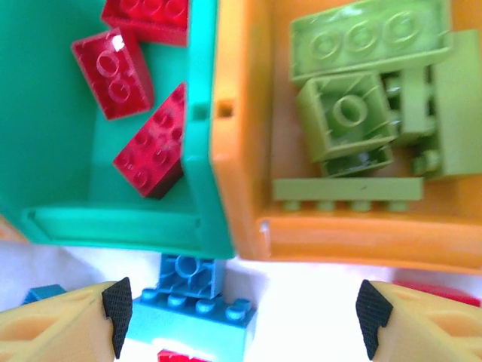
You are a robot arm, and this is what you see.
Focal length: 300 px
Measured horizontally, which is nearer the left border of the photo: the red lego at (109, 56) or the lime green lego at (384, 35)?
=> the red lego
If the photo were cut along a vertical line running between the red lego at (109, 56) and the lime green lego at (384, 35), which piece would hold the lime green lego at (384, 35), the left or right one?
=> right
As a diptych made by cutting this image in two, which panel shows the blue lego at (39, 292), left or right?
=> left
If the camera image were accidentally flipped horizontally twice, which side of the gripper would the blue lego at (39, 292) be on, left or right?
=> left
